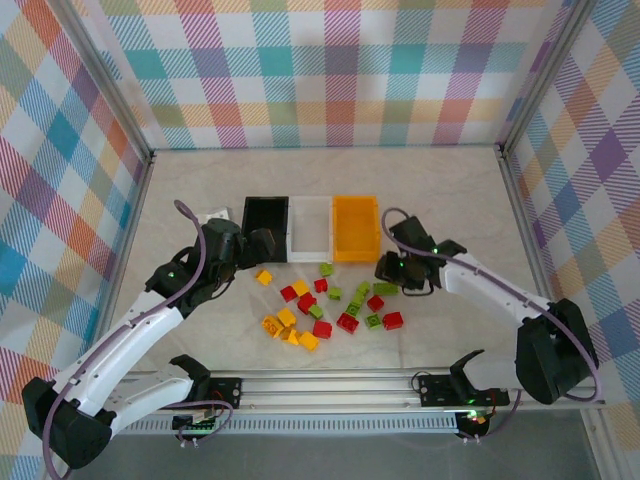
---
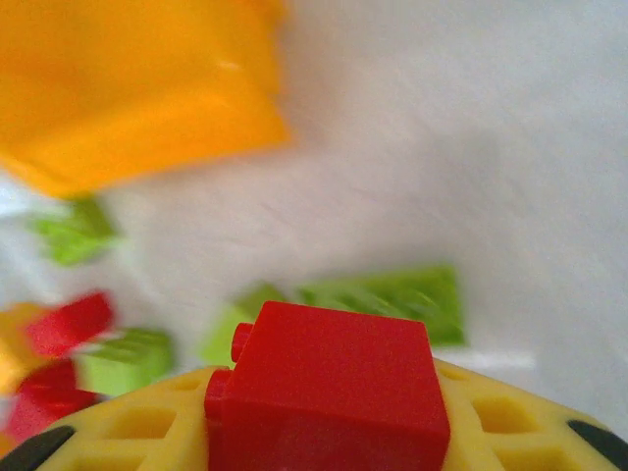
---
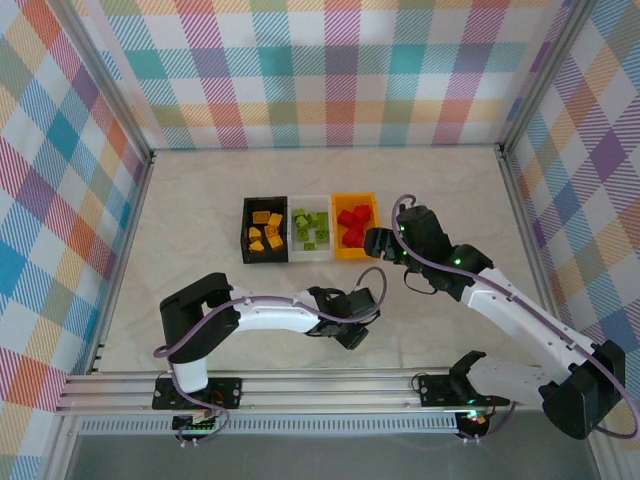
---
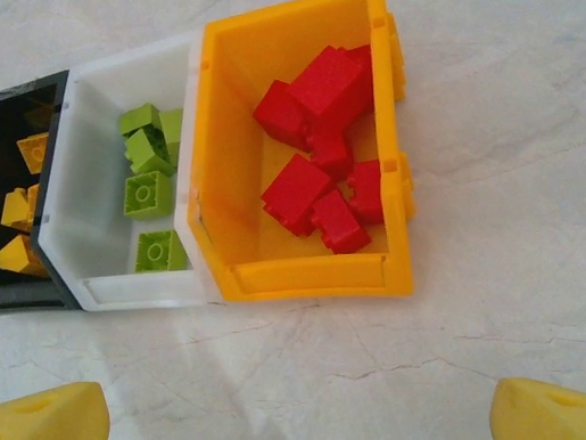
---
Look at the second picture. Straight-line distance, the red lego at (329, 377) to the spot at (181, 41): 0.166 metres.
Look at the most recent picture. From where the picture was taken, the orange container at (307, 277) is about 0.261 metres away.
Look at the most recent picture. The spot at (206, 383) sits 0.311 metres from the camera.
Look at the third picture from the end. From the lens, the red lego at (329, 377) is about 0.063 metres away.
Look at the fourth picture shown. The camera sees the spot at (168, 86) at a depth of 0.343 metres.
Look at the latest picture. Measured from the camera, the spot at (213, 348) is 0.317 metres away.
